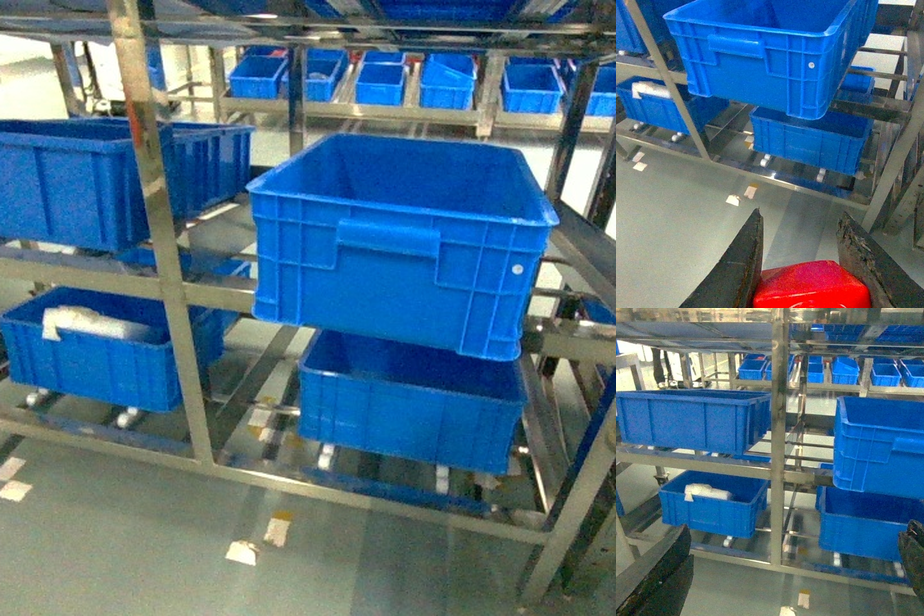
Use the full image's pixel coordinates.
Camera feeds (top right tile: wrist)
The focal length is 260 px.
1. Depth of the point at <663, 147> from the viewer? No need to be exact. Don't use digits.
one thousand one hundred seventeen millimetres
2. Can you see whether the point at <635, 30> or the red block at pixel <811, 285> is farther from the camera?
the point at <635, 30>
3. The point at <731, 50> vs the shelf at pixel <663, 70>, which is nearer the lens?
the point at <731, 50>
4. Can you tell how far the point at <630, 143> is from the camera? No need to be exact. Don't use digits.
one thousand five hundred thirty-five millimetres
5. Does the point at <626, 131> sit beyond the 600 millimetres mark from the camera? Reply YES or NO.
YES
6. Which is closer: the point at <710, 151>, the point at <706, 13>?
the point at <706, 13>
